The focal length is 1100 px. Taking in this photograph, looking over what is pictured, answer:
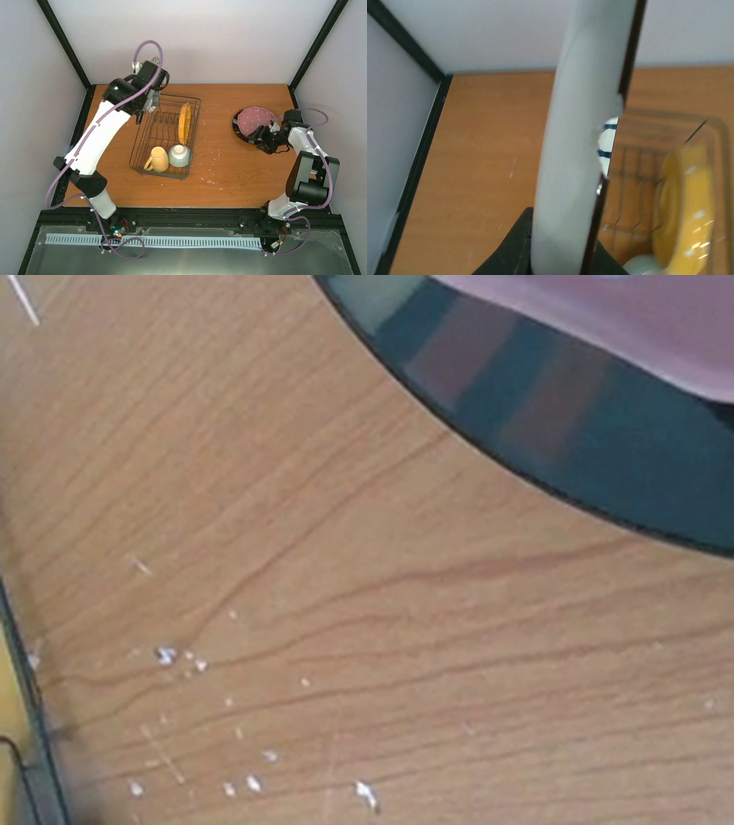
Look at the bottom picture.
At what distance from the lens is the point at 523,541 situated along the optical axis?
199mm

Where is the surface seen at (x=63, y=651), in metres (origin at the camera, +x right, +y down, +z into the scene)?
(-0.092, 0.031, 0.348)

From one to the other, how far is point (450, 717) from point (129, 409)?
0.120m

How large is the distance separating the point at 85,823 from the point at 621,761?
0.229m

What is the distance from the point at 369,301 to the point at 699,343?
0.217 ft

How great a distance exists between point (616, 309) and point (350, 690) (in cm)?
13.6

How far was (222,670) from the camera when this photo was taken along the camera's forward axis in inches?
11.20

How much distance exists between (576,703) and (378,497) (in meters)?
0.060

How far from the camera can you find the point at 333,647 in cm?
24.9

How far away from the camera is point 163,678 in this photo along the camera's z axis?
308 millimetres

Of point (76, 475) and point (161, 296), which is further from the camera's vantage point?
point (76, 475)

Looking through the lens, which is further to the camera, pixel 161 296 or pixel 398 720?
pixel 161 296

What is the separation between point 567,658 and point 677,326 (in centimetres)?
8.6

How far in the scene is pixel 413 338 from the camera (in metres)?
0.170

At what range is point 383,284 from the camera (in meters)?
0.172

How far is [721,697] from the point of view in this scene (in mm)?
174

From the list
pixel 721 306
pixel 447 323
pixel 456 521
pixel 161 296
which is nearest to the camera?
pixel 721 306

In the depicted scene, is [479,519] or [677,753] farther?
[479,519]

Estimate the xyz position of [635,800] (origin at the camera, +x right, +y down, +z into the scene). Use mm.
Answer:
(49, 46, 192)

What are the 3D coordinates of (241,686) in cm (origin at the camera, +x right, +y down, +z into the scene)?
(-3.1, 3.5, 28.0)

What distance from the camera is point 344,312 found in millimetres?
179

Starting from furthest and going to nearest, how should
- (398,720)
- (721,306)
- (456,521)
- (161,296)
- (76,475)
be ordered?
(76,475) → (161,296) → (398,720) → (456,521) → (721,306)

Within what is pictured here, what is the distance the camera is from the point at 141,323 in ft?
0.899
